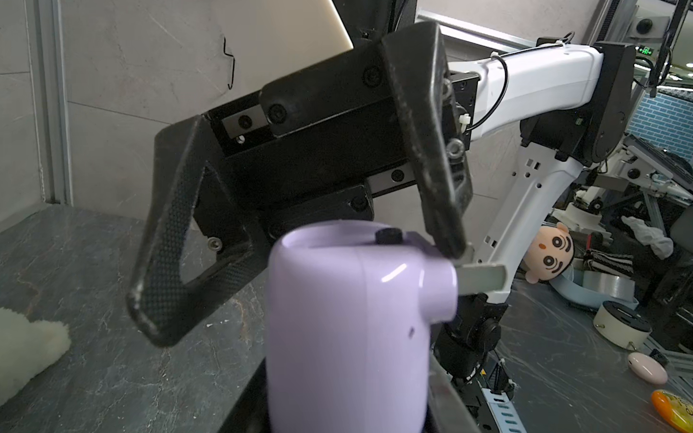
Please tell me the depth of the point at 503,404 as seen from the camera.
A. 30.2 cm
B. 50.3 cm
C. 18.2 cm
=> B. 50.3 cm
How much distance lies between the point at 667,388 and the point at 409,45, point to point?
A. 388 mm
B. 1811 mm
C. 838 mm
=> C. 838 mm
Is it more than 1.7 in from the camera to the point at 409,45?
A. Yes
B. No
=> A. Yes
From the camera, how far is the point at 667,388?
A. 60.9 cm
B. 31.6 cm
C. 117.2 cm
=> A. 60.9 cm
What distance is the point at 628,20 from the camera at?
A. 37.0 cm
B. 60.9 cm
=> B. 60.9 cm
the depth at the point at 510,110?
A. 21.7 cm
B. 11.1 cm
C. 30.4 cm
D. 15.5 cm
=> C. 30.4 cm
